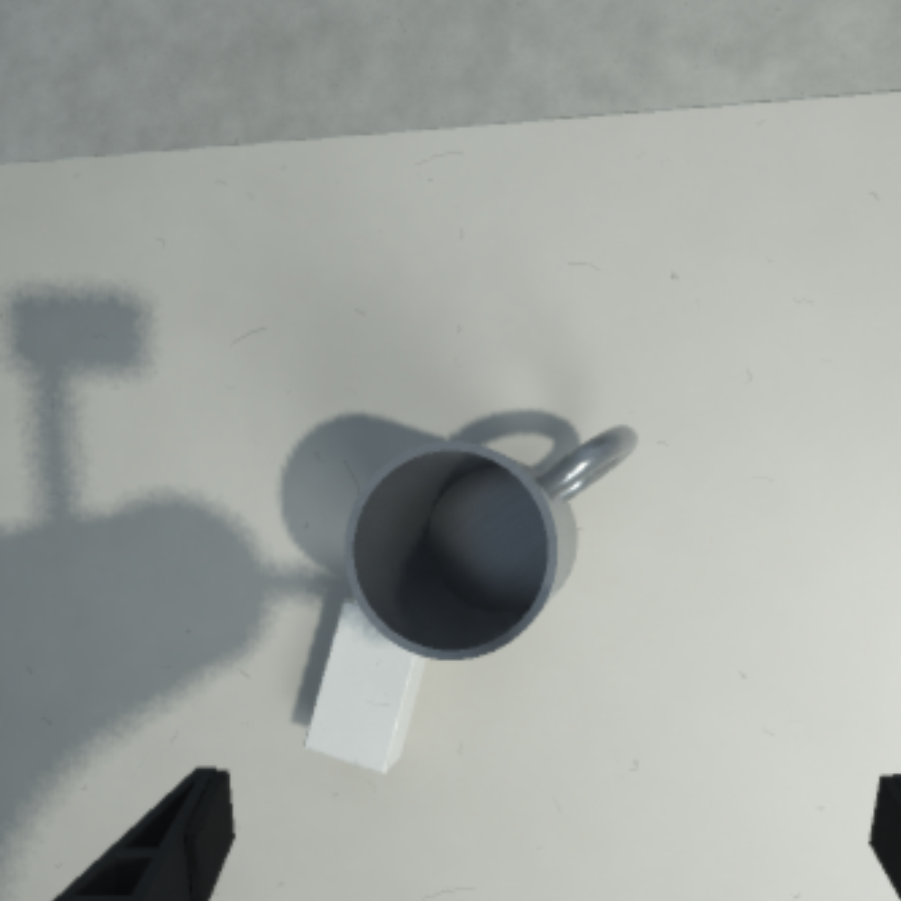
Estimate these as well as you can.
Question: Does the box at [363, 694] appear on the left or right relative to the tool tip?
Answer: Going by the photo, left.

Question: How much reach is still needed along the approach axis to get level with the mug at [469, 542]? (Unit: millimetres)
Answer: About 224 mm, forward only.

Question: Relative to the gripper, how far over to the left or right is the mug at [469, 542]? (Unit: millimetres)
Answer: 22 mm left to line up with the mug at [469, 542].

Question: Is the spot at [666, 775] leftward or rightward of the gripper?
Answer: I'm going with right.

